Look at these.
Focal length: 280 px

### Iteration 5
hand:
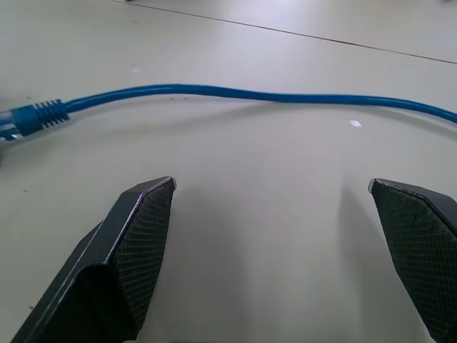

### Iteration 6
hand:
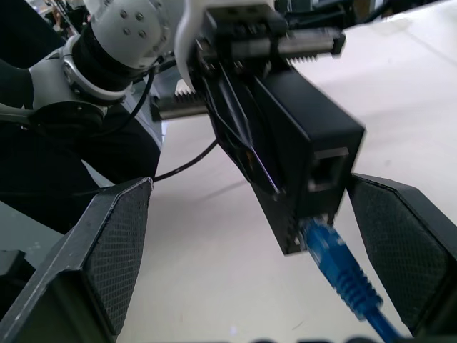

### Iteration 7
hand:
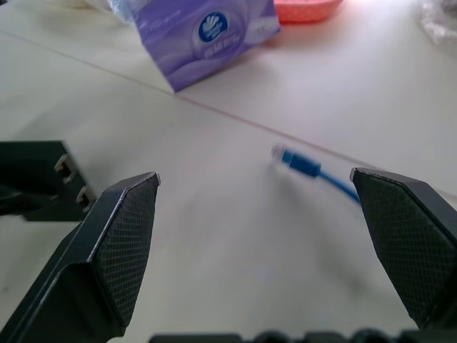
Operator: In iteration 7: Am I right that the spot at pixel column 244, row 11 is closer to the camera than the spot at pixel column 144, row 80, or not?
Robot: Yes.
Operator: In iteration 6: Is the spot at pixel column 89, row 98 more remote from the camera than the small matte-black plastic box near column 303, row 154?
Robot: Yes.
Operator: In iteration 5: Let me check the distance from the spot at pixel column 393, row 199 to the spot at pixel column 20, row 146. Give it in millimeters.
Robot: 139 mm.
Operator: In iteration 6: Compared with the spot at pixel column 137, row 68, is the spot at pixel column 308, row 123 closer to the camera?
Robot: Yes.
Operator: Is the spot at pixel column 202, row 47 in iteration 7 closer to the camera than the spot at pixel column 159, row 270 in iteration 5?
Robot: No.
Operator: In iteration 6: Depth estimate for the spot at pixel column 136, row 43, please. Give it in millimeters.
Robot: 202 mm.
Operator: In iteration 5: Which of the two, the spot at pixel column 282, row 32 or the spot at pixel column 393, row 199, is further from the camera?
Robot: The spot at pixel column 282, row 32.
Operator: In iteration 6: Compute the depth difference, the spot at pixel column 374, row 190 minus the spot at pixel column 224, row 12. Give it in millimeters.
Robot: -42 mm.
